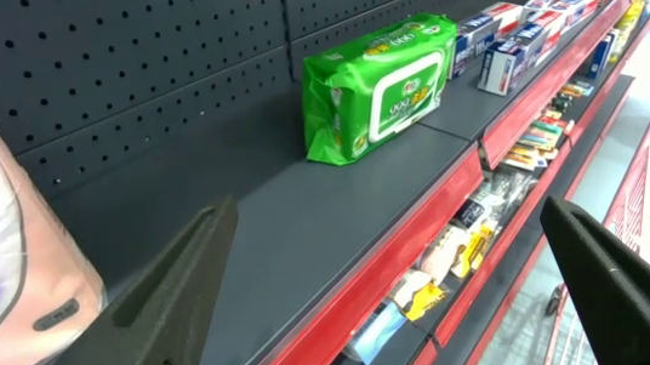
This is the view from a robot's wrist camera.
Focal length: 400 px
How far is the pale pink pack at (18, 291) from where the picture was taken in inches? No need to be exact. Return JSON. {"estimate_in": 10}
How far is the green wipes pack at (375, 84) from where the picture was taken in inches? No need to be exact. Return JSON. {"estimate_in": 15}
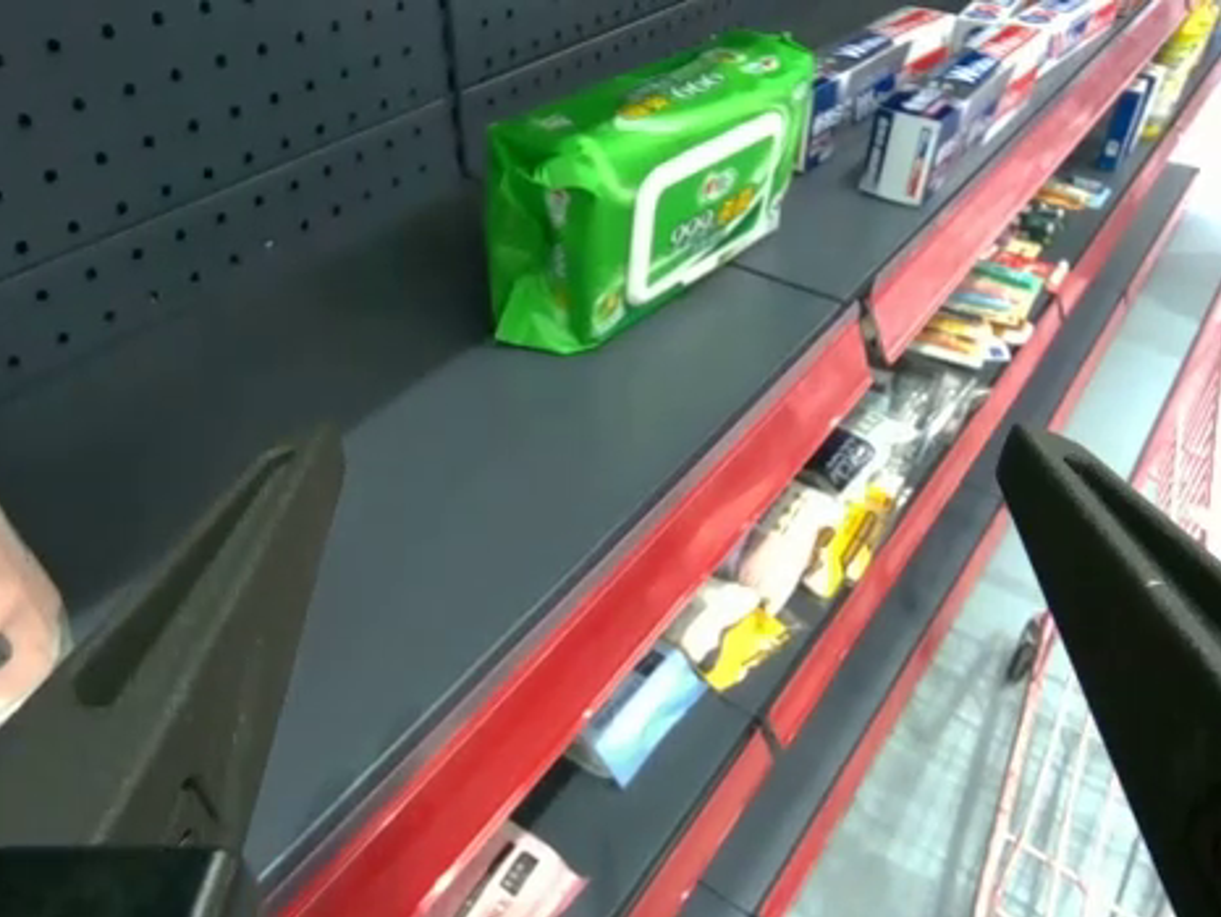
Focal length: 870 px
How far is the green wipes pack from where the picture was taken in inches? No need to be exact. Return JSON. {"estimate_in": 15}
How far is the grey shelf board from where the picture was taken in inches? No need to be exact. Return JSON. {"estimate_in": 14}
